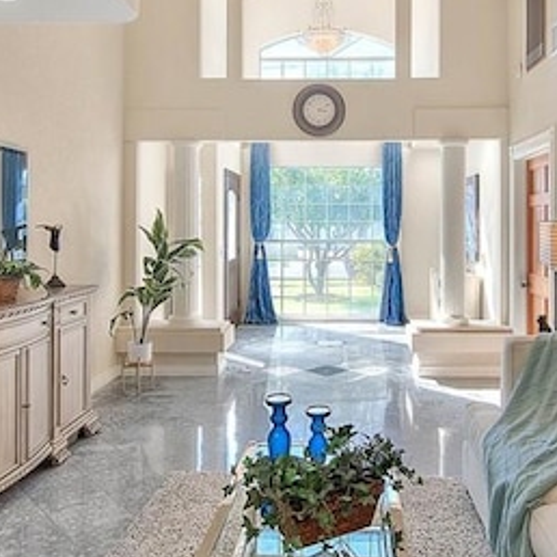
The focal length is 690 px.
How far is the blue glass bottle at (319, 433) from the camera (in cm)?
241.6
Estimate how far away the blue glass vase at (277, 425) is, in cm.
243.6
